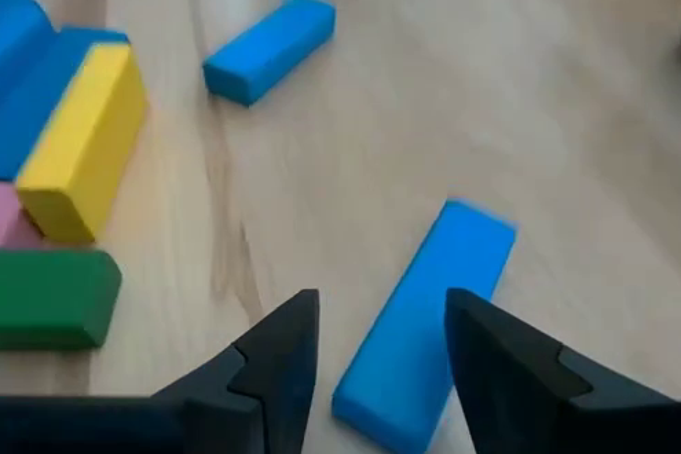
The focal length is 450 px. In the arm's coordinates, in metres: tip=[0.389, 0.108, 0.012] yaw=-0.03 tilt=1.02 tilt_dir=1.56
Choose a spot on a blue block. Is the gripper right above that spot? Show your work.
Blue block: pixel (427, 328)
Where the gripper would land: (383, 329)
Offset right in the picture: about 0.012 m
Offset up in the picture: about 0.000 m
Picture right, in the arm's axes = (cos(yaw), sin(yaw)) = (cos(-0.03), sin(-0.03)) = (1.000, -0.030)
Picture up, in the arm's axes = (-sin(yaw), cos(yaw)) = (0.030, 1.000)
Move = offset right * picture right + offset up * picture up = 0.012 * (1.000, -0.030) + 0.000 * (0.030, 1.000) = (0.012, 0.000) m
New position = tip + move = (0.389, 0.108) + (0.012, 0.000) = (0.401, 0.108) m
Length of the move = sqrt(0.012^2 + 0.000^2) = 0.012 m
Lined up (within 0.02 m)? 0.012 < 0.02, so yes
